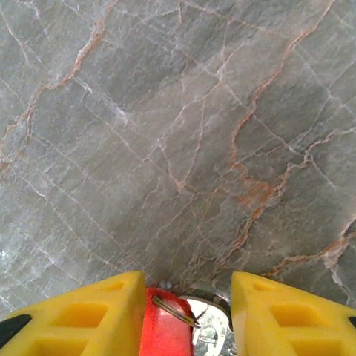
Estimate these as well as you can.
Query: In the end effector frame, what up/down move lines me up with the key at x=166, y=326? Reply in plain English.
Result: To bring the jaws onto the key at x=166, y=326 vertically in the wrist view, the gripper should travel 1.7 cm down.
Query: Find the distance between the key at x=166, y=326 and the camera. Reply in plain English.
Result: The distance from the camera to the key at x=166, y=326 is 9.8 cm.
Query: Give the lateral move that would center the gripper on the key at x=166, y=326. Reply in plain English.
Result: The arm's lateral step to align the jaws with the key at x=166, y=326 is 0.8 cm left.
